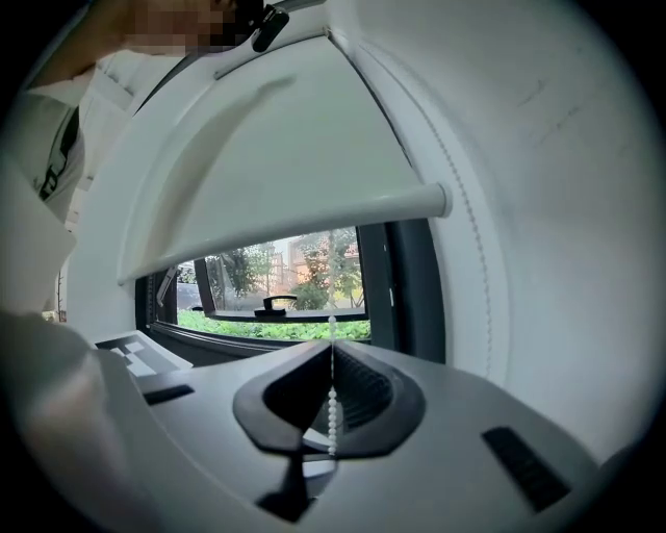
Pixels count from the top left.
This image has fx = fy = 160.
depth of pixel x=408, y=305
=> 16.9 centimeters.
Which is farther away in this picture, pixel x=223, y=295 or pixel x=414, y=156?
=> Pixel x=223, y=295.
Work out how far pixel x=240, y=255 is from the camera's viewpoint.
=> 52.8 centimeters.
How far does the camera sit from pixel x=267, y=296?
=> 49.7 centimeters.
